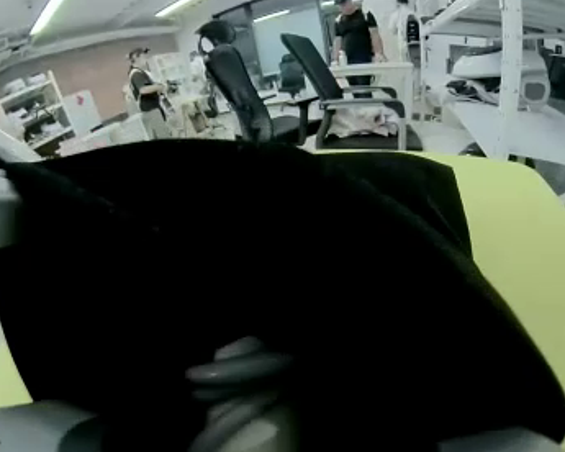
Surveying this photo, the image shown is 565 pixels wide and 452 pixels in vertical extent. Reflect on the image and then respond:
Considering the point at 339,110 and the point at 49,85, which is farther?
the point at 49,85

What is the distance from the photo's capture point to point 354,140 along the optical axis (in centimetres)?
120.8

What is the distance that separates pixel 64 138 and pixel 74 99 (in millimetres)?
706

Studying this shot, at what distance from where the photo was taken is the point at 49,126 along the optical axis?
288.7cm

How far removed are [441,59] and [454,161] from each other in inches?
196.42

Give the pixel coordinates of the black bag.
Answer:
[266, 269]

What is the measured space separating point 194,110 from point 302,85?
8.982 ft

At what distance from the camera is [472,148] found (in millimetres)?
1168

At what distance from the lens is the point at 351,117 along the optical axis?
1.210m

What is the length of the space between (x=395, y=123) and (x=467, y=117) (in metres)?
0.402

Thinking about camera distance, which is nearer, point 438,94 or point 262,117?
point 438,94

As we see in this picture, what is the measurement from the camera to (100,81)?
12.519 ft

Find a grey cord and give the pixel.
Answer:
[231, 367]

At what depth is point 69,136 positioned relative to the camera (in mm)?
3234

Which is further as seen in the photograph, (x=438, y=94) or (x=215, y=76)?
(x=215, y=76)

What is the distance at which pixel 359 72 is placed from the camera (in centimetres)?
185.8

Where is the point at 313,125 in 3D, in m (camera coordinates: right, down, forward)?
(0.208, -0.653, 1.579)

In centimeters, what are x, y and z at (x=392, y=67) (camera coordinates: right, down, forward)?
(86.9, -123.0, 174.0)

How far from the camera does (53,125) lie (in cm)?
293.3
